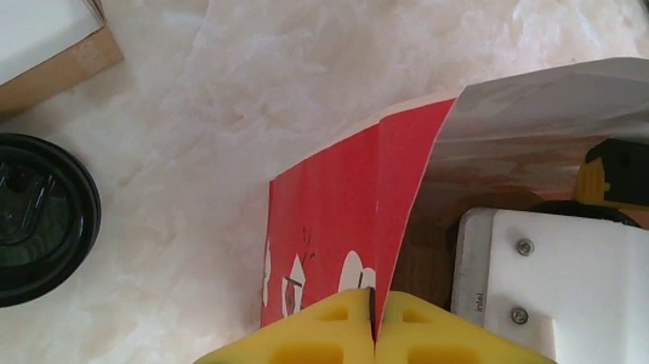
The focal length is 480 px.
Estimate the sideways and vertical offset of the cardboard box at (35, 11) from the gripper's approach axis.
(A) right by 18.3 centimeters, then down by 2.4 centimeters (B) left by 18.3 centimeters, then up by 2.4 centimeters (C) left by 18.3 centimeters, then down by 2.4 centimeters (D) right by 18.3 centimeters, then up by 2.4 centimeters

B

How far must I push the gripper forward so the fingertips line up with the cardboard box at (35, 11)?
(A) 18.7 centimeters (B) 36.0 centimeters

A

